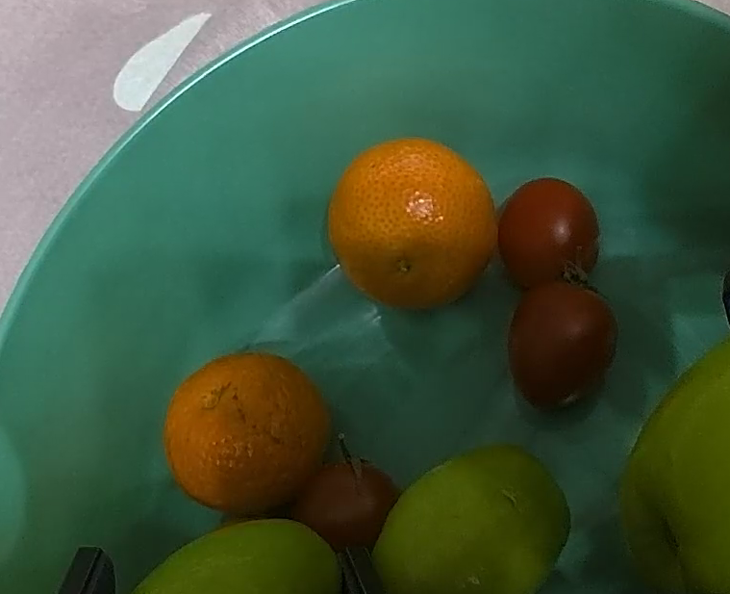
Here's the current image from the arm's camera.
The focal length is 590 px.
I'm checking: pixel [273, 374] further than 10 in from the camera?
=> no
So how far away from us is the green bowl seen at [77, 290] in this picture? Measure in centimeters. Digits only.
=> 13.4
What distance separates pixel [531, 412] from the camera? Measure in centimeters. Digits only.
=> 15.2
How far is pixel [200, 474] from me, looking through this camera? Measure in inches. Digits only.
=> 5.4
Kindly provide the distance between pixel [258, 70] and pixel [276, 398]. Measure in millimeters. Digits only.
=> 83
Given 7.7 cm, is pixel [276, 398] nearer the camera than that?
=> no
